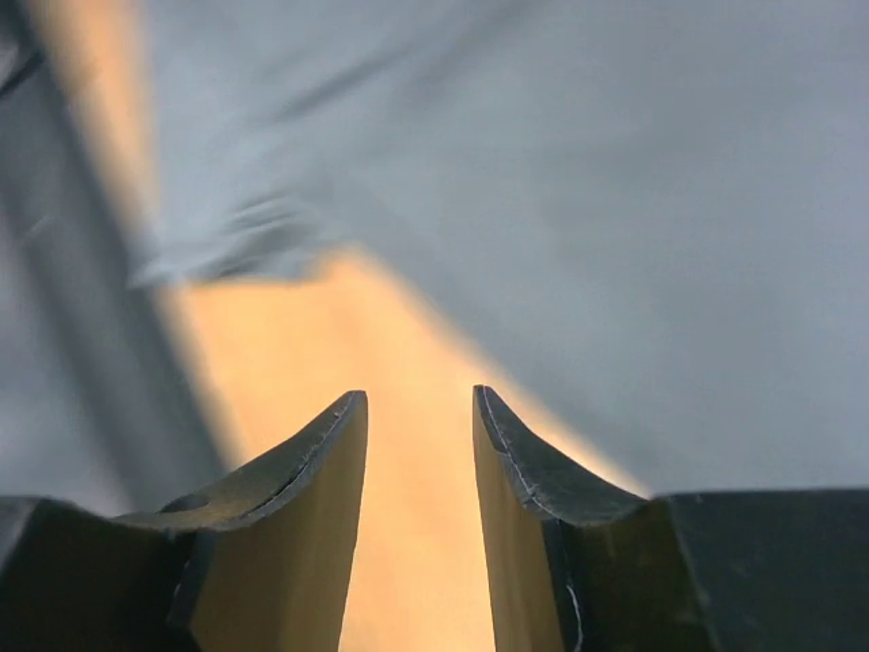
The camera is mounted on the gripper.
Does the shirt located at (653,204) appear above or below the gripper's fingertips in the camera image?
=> above
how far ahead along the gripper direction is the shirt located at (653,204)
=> 9.1 centimetres
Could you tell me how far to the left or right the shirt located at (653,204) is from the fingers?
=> right 9.1 centimetres
